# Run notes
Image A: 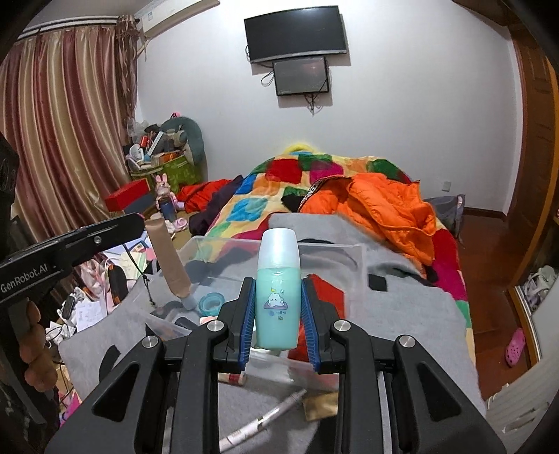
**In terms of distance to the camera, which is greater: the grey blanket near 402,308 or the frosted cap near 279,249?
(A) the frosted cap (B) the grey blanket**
(B) the grey blanket

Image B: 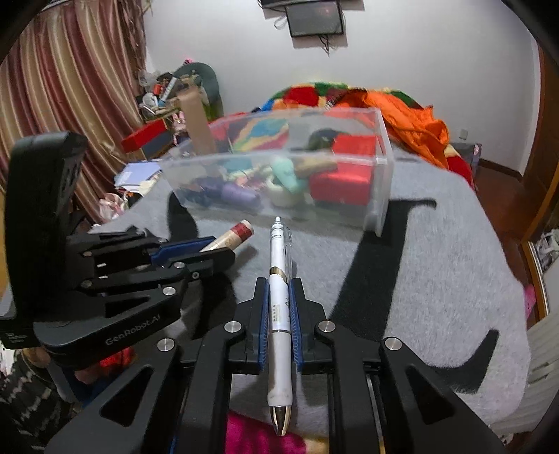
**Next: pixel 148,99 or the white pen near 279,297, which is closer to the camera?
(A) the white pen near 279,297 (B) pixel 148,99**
(A) the white pen near 279,297

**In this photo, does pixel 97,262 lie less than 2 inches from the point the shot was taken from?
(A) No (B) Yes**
(A) No

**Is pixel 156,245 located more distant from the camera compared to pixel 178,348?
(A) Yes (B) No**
(A) Yes

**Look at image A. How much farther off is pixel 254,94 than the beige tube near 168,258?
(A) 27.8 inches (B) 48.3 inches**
(B) 48.3 inches

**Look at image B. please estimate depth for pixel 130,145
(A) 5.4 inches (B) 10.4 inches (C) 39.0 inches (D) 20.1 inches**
(C) 39.0 inches

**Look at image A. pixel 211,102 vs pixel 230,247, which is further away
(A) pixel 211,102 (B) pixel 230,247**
(A) pixel 211,102

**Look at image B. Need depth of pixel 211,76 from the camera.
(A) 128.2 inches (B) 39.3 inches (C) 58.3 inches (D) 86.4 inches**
(C) 58.3 inches

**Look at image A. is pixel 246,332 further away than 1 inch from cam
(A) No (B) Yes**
(B) Yes

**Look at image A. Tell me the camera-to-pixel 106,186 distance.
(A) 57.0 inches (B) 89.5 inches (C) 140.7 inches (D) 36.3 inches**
(A) 57.0 inches

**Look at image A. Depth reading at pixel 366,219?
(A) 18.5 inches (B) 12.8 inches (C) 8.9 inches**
(A) 18.5 inches

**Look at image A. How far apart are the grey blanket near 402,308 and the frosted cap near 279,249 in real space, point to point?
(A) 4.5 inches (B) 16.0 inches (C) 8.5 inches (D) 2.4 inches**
(C) 8.5 inches

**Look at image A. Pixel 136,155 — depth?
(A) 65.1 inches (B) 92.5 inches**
(A) 65.1 inches

